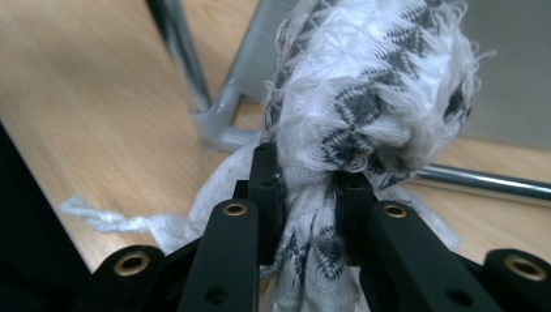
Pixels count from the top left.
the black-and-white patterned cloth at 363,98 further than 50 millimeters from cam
yes
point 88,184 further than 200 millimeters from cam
no
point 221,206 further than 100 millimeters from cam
no
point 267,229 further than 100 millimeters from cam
no
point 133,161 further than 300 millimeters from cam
no
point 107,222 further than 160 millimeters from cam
no
